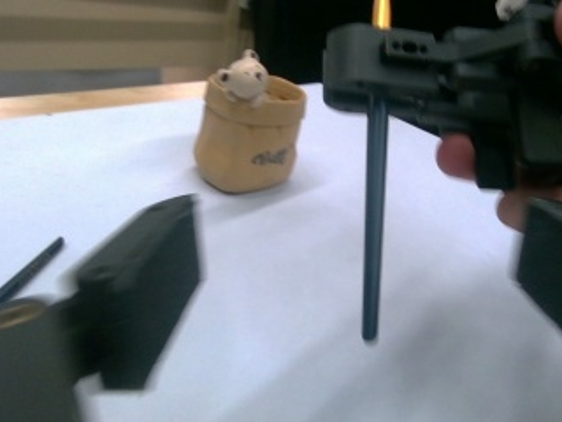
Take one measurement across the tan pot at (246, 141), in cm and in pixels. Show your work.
Physical size ≈ 7.3 cm
Opposite edges: (202, 125), (295, 142)
Size in the image = √((295 - 202)² + (142 - 125)²) = 95 px
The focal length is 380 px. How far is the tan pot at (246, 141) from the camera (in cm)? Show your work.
Distance from the camera = focal length · physical size / size in the image = 380 · 7.3 / 95 = 29.2 cm
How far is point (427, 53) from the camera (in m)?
0.13
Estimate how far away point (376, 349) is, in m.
0.21
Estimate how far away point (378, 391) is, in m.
0.19
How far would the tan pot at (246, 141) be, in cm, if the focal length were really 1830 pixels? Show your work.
Distance from the camera = focal length · physical size / size in the image = 1830 · 7.3 / 95 = 140.6 cm
